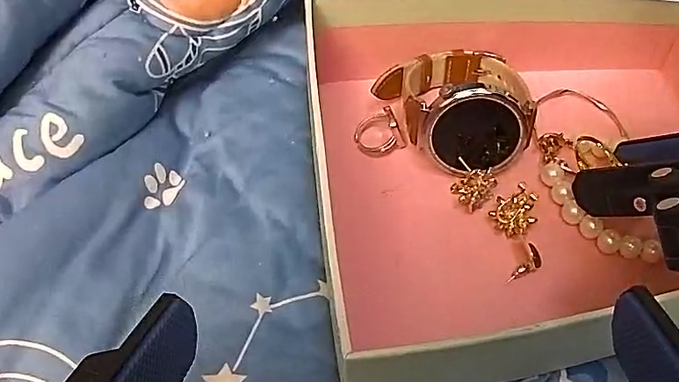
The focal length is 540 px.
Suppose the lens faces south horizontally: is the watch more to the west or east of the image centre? west
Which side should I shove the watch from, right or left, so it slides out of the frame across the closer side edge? left
